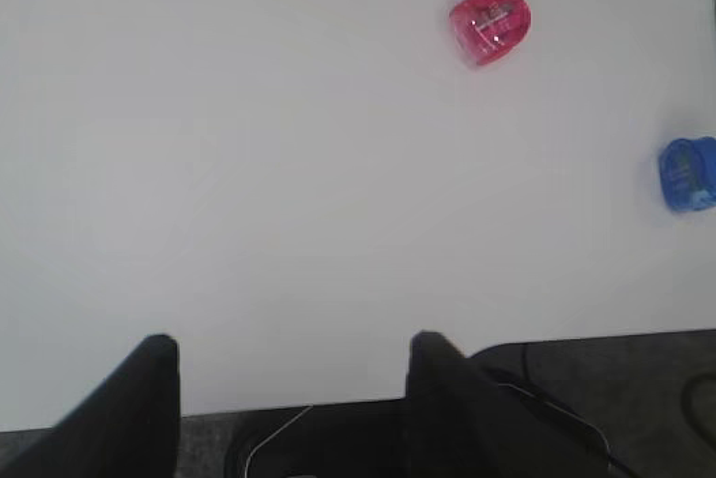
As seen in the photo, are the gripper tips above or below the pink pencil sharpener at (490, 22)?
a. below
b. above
a. below
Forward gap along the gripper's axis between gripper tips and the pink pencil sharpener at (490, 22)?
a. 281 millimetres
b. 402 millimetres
a. 281 millimetres
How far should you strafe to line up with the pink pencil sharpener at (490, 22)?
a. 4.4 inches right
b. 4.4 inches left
a. 4.4 inches right
